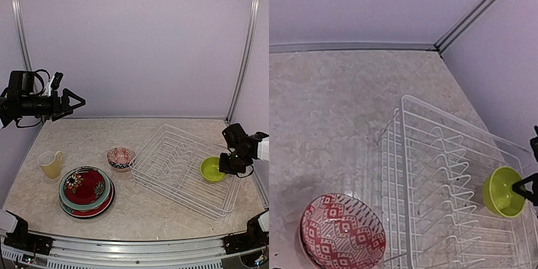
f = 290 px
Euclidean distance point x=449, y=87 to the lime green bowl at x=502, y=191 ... 37.1 centimetres
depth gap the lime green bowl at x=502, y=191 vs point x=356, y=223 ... 19.3 centimetres
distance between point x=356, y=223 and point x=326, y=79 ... 31.0 centimetres
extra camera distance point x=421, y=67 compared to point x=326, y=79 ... 23.2 centimetres
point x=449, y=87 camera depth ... 84.6 centimetres
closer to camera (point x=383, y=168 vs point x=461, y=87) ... Point x=383, y=168
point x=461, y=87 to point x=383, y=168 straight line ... 52.9 centimetres
